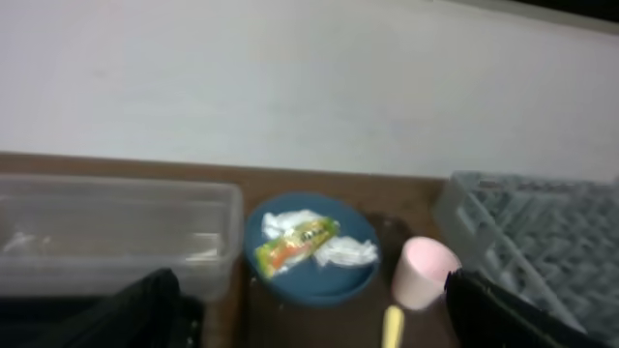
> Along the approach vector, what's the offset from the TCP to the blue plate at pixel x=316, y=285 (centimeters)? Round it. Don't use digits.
twenty-seven centimetres
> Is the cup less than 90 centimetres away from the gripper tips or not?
yes
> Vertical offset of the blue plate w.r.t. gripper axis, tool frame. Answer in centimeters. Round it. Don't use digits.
down: twenty-seven centimetres
